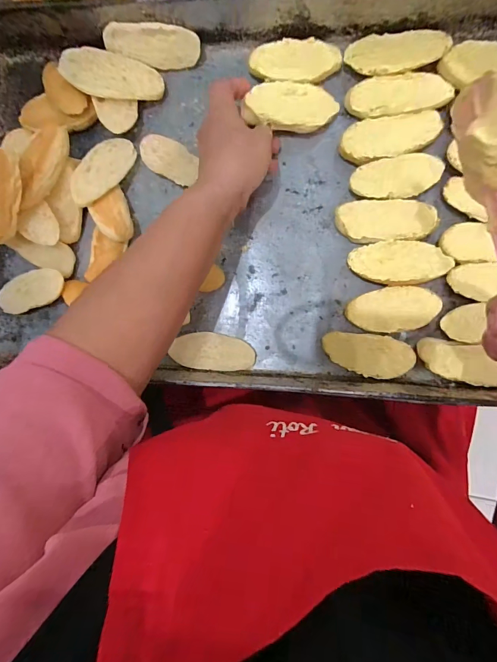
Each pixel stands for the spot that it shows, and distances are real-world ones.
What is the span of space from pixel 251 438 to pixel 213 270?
0.697 ft

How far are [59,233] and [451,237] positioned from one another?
0.41 meters

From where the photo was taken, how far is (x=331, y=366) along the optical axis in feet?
1.28

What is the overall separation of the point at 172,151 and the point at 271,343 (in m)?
0.23

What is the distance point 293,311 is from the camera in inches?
15.52

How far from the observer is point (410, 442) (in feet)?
1.26

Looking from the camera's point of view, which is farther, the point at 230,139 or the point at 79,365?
the point at 230,139

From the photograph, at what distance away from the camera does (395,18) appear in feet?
1.13

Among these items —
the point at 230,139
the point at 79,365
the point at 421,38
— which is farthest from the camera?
the point at 421,38

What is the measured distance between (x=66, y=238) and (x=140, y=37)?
0.22 m

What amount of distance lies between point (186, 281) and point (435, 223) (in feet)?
0.84

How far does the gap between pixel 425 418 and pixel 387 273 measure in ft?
0.56

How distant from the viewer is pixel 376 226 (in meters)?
0.37

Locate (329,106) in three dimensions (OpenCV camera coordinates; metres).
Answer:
(0.083, -0.230, 0.372)

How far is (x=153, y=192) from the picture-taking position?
40.8cm

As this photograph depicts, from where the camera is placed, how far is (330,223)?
1.273 feet

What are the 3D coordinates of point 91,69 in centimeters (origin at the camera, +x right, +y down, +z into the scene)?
(-16.2, -26.9, 37.4)

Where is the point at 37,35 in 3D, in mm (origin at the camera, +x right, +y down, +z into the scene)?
(-230, -322, 395)

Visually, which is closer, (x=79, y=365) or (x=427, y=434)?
(x=79, y=365)

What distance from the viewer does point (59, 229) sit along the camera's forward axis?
1.271 feet

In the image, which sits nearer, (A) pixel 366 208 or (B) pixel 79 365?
(B) pixel 79 365

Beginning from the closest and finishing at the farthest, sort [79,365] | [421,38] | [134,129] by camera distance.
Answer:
[79,365] < [421,38] < [134,129]

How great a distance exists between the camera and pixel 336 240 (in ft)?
1.28
